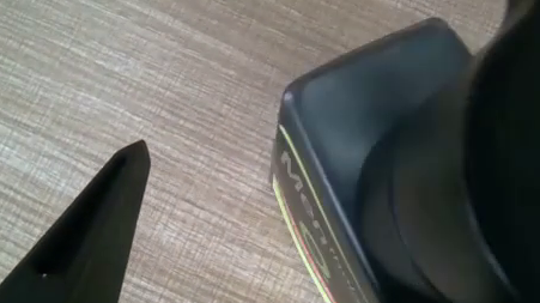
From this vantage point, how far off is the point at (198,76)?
The depth is 7.2 inches.

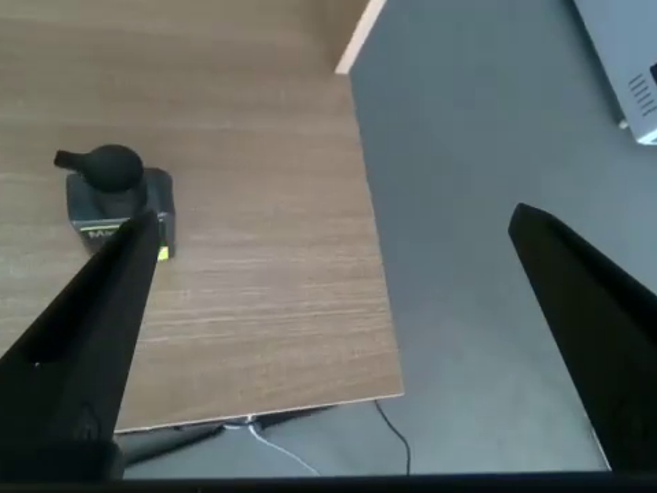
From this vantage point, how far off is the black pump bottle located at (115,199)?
The depth is 11.0 inches.

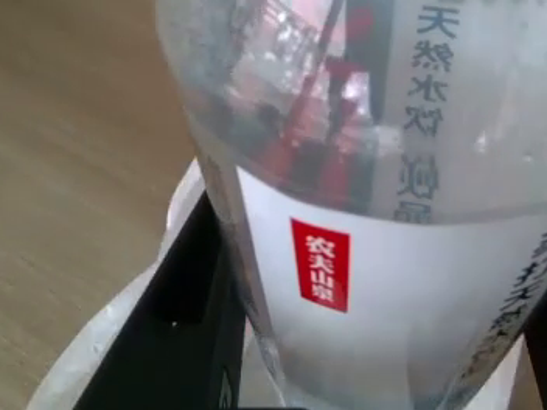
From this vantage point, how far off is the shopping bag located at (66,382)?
The depth is 10.4 inches.

